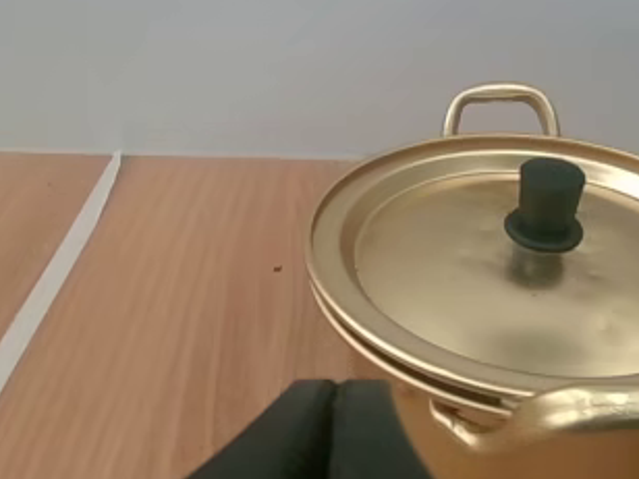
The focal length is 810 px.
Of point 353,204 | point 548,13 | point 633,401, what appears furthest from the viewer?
point 548,13

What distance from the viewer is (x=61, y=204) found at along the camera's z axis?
46.0 centimetres

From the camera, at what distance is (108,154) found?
1.678ft

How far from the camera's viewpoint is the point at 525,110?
47.2 cm

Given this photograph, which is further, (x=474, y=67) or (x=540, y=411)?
(x=474, y=67)

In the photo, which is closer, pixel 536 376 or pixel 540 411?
pixel 540 411

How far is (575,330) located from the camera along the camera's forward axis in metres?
0.242

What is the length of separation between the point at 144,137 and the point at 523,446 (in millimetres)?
356

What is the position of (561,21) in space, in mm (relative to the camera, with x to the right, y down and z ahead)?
(137, -124, 441)

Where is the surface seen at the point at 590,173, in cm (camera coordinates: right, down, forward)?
(11.5, -2.8, 33.1)

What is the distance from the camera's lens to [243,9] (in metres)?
0.454

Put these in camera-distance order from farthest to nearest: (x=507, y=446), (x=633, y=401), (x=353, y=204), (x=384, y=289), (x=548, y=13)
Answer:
(x=548, y=13)
(x=353, y=204)
(x=384, y=289)
(x=507, y=446)
(x=633, y=401)

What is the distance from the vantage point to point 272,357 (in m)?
0.348

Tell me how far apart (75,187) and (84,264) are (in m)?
0.080

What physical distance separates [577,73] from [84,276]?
0.291 metres

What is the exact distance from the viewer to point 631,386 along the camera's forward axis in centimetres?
19.0

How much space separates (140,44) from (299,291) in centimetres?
18.5

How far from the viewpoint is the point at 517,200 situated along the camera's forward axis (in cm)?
30.6

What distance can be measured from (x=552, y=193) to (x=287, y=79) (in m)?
0.245

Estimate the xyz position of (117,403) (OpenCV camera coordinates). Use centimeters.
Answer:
(-7.7, 6.3, 32.8)

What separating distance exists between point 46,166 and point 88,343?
0.176 metres

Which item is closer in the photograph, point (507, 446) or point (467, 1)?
point (507, 446)

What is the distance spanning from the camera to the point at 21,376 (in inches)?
13.55
